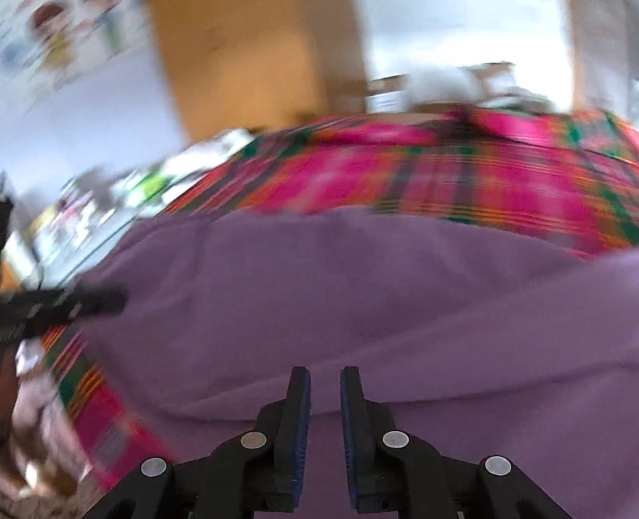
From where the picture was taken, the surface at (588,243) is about 226 mm away.
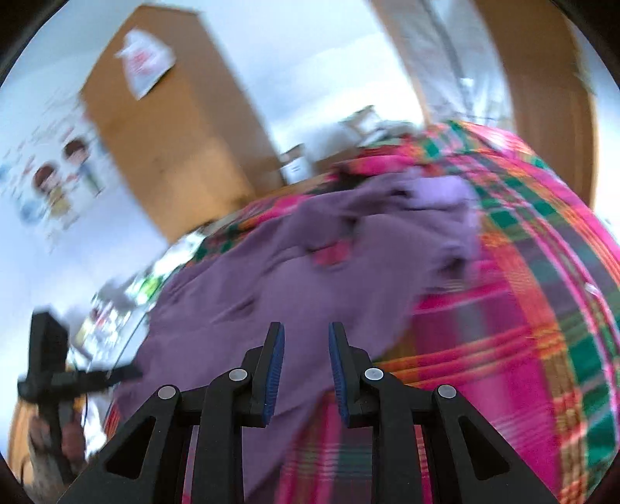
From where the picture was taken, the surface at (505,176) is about 276 mm away.
